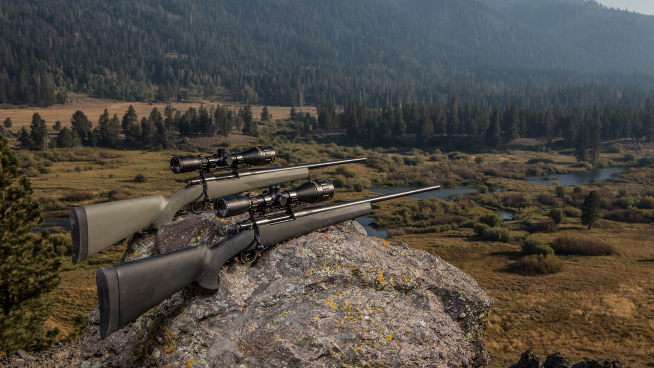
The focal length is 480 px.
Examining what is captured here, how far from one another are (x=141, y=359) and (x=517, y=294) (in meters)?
28.3

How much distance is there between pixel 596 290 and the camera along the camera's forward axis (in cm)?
3034

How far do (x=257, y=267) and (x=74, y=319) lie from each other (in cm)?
2214

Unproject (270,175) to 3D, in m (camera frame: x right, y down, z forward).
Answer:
(-1.01, -0.16, 8.70)

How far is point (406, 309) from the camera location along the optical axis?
21.9 feet

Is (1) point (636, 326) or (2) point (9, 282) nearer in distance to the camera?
(2) point (9, 282)

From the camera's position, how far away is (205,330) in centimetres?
592

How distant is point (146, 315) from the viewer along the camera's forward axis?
6.60 m

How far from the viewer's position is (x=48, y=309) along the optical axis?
61.5 ft

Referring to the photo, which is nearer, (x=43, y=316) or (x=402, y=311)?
(x=402, y=311)

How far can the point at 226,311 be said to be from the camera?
608cm

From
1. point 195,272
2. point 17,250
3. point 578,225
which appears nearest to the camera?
point 195,272

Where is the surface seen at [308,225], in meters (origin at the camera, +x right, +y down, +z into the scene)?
(-0.27, 0.60, 7.03)

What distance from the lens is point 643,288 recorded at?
30.9 metres

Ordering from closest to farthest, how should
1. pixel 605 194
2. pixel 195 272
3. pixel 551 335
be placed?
pixel 195 272 < pixel 551 335 < pixel 605 194

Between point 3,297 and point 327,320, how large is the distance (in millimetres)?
16861

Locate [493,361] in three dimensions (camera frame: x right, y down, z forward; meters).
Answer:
(6.75, 7.16, 19.58)

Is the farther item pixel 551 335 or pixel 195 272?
pixel 551 335

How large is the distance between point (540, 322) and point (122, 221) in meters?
23.4

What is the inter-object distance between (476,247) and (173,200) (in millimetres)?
40398

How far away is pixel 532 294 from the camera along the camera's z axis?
3005 centimetres

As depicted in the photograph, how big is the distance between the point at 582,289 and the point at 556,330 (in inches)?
352

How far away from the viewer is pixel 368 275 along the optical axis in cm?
678
